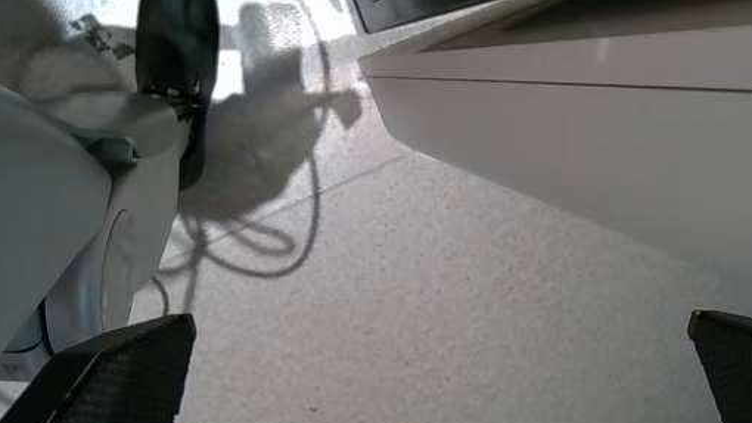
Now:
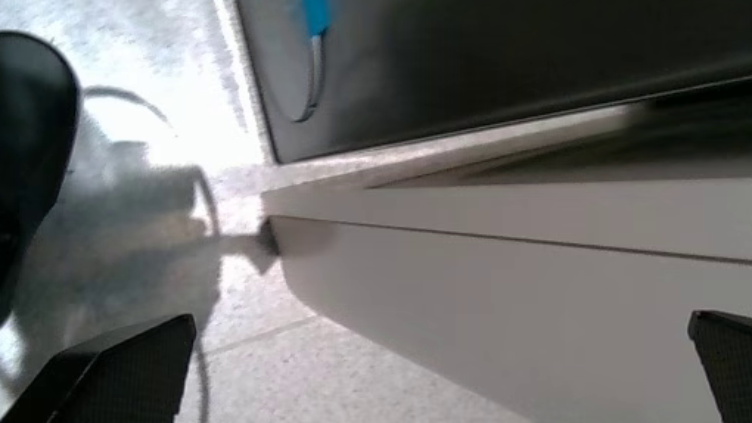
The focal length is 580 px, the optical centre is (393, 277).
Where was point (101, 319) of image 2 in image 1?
[259, 168]
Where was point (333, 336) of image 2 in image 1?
[426, 166]
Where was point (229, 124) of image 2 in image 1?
[326, 6]
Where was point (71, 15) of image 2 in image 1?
out of view
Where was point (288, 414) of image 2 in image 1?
[398, 228]
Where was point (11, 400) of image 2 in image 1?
[213, 227]
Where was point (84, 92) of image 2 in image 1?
[222, 0]
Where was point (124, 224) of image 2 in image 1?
[264, 97]
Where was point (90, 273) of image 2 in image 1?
[248, 135]
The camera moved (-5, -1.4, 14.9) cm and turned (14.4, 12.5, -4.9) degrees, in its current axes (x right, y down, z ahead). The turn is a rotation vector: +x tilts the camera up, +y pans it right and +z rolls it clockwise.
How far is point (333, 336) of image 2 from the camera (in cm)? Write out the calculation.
In image 1: (426, 166)
Lens distortion: small
Without the rotation = (426, 166) rotated by (-14.4, -12.5, 4.9) degrees = (302, 311)
Shift in x = 302 - 333 = -31 px
Pixels from centre = 302 - 393 = -91 px
Depth = (focal length · move right - pixels from centre · move ahead) / shift = (580 · (-5) - (-91) · 14.9) / (-31) = (-2900 - (-1355.9)) / (-31) = -1544.1 / (-31) = 49.8 cm
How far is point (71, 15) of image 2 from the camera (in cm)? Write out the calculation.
In image 1: out of view, so can't triangulate
Estimated depth ≈ 38.0 cm
